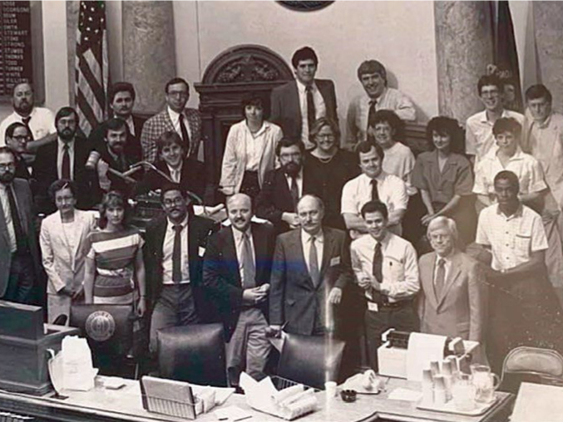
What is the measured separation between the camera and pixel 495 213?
5.22 metres

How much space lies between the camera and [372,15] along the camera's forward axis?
17.9ft

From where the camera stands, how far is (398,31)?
5407mm

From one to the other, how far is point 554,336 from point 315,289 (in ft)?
4.13

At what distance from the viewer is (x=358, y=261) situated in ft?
18.3

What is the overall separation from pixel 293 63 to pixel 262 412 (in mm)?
1865

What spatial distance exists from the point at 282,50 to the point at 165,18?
0.70 meters

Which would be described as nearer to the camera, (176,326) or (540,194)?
(540,194)

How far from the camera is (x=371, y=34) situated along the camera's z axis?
5.47m

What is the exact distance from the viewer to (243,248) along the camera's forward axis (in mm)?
5847

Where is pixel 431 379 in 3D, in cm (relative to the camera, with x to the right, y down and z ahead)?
(75, 84, 537)

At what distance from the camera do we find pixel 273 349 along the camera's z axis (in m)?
5.84

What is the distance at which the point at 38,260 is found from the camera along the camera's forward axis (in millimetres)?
6439

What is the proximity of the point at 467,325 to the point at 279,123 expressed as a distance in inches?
56.8

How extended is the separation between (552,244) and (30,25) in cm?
321

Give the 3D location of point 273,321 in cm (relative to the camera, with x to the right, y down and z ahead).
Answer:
(-5, 60, 583)

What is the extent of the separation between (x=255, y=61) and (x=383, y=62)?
73 centimetres

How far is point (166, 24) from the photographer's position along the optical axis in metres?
5.86

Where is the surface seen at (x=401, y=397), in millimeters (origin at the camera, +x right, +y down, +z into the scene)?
(611, 953, 5489)
